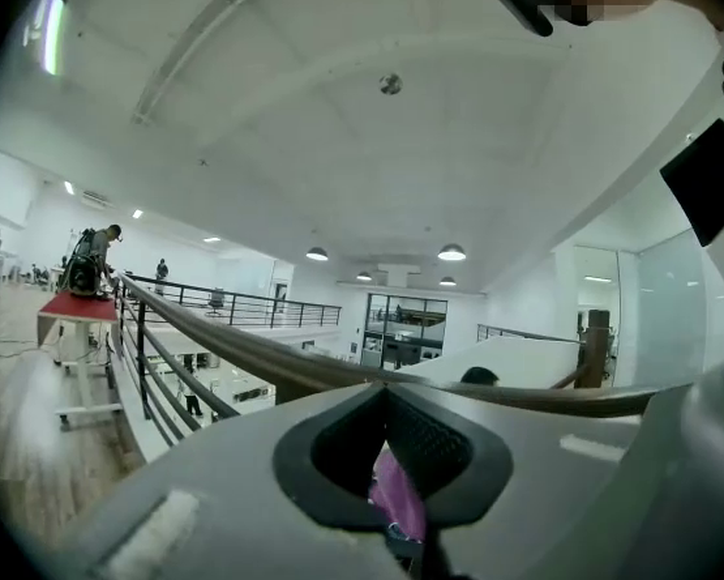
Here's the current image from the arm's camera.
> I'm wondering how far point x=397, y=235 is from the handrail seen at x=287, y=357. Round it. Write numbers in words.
Nineteen feet.
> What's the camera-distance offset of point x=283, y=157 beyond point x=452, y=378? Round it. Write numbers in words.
Five feet.
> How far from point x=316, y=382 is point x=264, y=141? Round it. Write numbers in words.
Thirteen feet.
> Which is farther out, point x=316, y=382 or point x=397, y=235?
Point x=397, y=235.
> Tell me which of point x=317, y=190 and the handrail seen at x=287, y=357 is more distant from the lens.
Point x=317, y=190.
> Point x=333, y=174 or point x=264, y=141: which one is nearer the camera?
Point x=264, y=141.
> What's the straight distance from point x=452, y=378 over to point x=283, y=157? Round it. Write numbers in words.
Fourteen feet.
